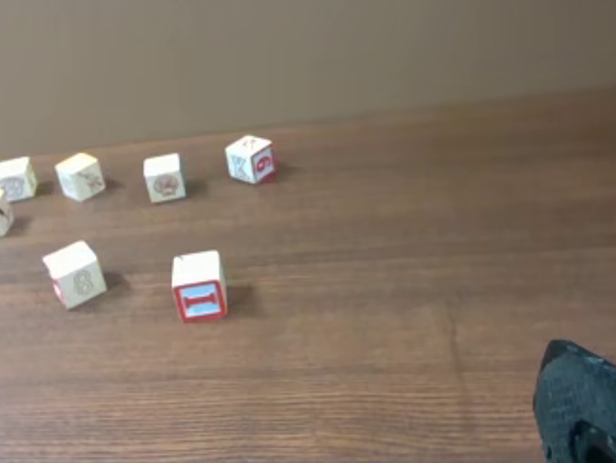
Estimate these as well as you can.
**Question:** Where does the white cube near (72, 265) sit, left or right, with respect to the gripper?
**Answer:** left

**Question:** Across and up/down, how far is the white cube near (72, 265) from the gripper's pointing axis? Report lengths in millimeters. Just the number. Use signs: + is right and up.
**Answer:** [-115, -173]

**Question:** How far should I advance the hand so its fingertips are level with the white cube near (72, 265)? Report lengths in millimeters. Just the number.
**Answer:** 266

